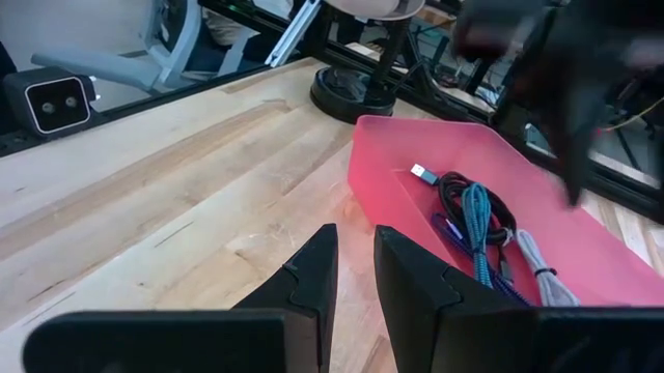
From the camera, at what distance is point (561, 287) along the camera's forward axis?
11.45 inches

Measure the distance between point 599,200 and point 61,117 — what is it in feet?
2.138

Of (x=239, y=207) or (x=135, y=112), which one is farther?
(x=135, y=112)

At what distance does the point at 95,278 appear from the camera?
0.214m

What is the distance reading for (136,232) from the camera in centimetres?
24.7

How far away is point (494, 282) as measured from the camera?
0.952 feet

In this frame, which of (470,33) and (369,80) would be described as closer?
(470,33)

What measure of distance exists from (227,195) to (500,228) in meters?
0.267

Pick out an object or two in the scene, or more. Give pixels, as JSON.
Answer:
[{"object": "coiled cords", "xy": [479, 223]}]

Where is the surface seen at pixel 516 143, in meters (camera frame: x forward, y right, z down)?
(0.522, 0.290, -0.065)

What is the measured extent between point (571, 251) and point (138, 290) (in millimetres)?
366

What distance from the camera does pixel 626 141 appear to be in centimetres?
302.5

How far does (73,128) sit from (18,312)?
175 mm

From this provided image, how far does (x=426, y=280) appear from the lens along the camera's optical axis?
0.231 ft

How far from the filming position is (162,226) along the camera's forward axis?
257mm

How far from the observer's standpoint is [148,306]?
210 millimetres

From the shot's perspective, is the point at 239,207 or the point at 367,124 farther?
the point at 367,124

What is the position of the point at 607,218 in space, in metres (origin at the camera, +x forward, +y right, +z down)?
(0.448, 0.373, 0.044)
